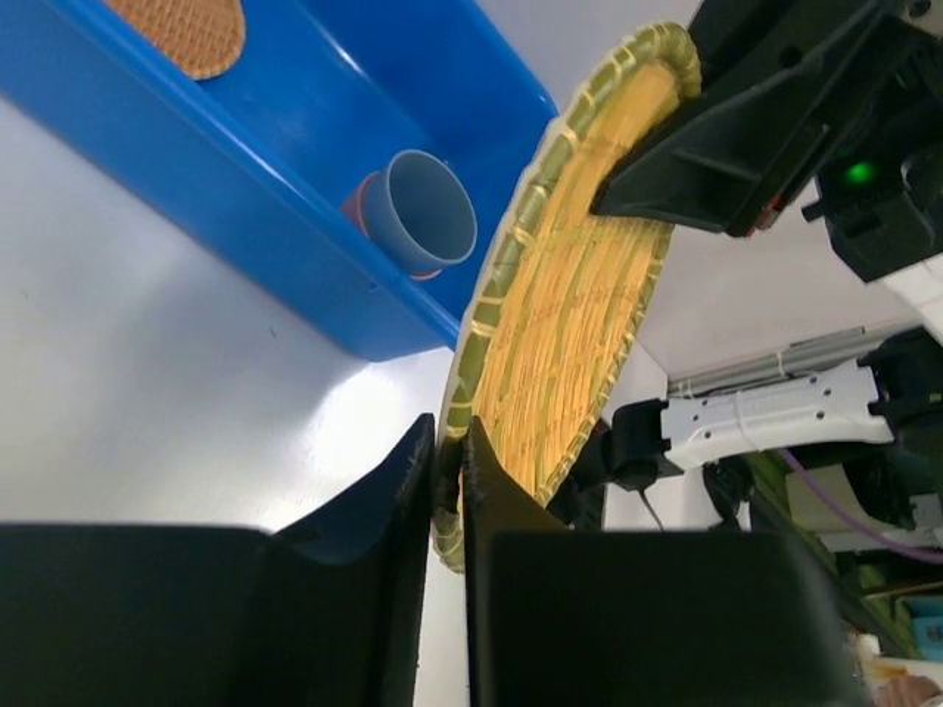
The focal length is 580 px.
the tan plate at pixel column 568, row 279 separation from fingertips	7.8 centimetres
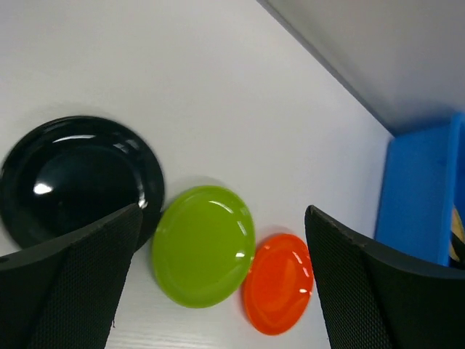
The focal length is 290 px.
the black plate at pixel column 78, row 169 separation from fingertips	19.4 centimetres
